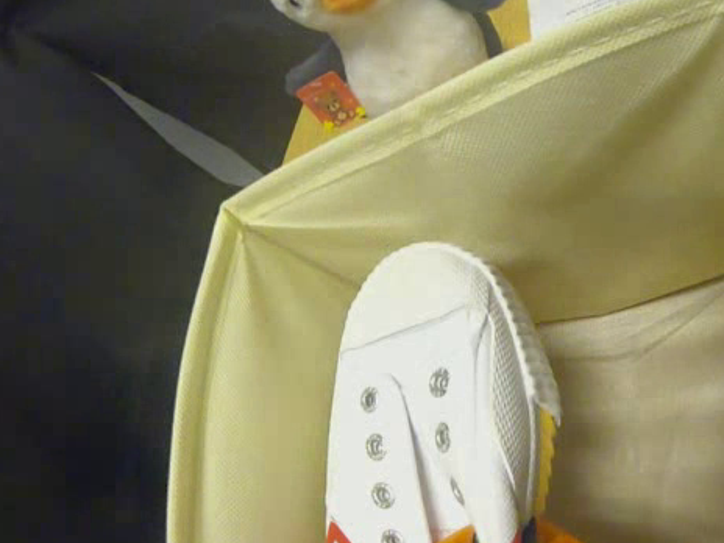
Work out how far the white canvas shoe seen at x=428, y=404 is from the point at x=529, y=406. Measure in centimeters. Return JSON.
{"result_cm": 3.0}
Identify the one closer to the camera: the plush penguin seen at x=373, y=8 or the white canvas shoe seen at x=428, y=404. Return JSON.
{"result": "white canvas shoe"}
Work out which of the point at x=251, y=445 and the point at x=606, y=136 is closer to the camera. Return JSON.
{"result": "point at x=606, y=136"}
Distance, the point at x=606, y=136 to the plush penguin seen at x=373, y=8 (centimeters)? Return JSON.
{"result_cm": 23.5}
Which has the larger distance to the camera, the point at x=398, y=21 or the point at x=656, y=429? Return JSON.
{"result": "point at x=398, y=21"}
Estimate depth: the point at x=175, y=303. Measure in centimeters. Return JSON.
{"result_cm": 82.1}
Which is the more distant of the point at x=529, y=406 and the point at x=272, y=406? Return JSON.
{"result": "point at x=272, y=406"}
